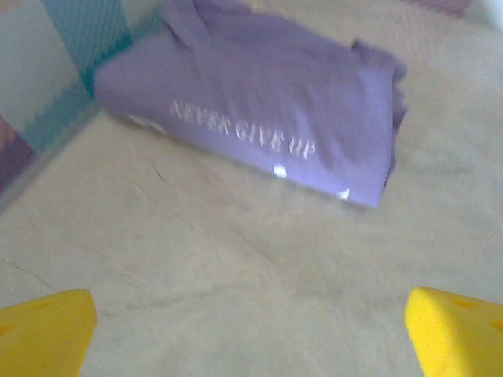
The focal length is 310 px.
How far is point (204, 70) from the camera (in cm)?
25.9
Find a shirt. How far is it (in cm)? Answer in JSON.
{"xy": [259, 133], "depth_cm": 23.5}
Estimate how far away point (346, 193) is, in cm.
23.4
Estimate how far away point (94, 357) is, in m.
0.190
